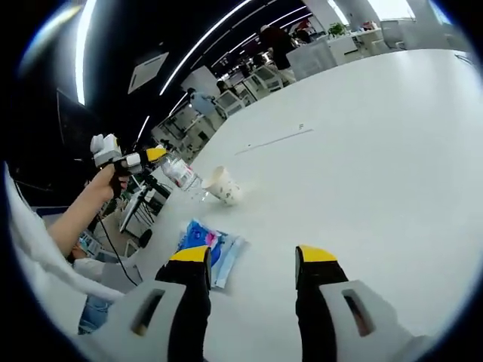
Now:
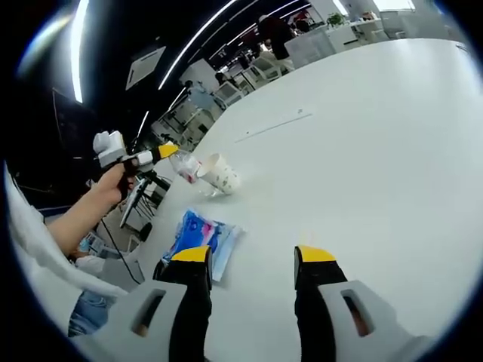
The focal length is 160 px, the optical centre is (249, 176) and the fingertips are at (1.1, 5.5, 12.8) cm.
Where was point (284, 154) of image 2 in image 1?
[286, 169]
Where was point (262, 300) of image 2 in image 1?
[264, 306]
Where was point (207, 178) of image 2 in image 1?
[211, 190]
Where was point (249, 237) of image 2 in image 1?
[252, 247]
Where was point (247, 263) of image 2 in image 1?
[250, 271]
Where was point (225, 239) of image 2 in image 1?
[228, 249]
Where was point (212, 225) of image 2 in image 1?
[215, 235]
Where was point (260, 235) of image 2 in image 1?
[263, 245]
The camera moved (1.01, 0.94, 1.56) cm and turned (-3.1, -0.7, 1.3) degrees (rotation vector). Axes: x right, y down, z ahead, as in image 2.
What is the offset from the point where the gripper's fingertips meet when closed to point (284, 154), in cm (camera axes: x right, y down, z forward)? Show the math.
Match in image 1: (286, 169)
Lens distortion: small
Corrected for the turn = (286, 169) rotated by (3.1, 0.7, -1.3) degrees = (288, 159)
Parallax in y = 159 − 154 = 5 px, too small to triangulate
Estimated depth ≈ 32.4 cm
Right of the camera ≈ 7.4 cm
Down from the camera ≈ -4.4 cm
Offset = (right, down, depth) − fingertips = (7.4, -4.4, 32.4) − (1.1, 5.5, 12.8) = (6.3, -9.9, 19.6) cm
Would the fingertips close on that exact spot? no
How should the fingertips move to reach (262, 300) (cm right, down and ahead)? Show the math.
Match in image 1: (264, 306)
Lens distortion: too large to triangulate
Estimated depth ≈ 15.7 cm
Right of the camera ≈ 1.6 cm
Down from the camera ≈ 15.8 cm
Offset = (right, down, depth) − fingertips = (1.6, 15.8, 15.7) − (1.1, 5.5, 12.8) = (0.5, 10.3, 2.9) cm
Would the fingertips close on that exact spot? no
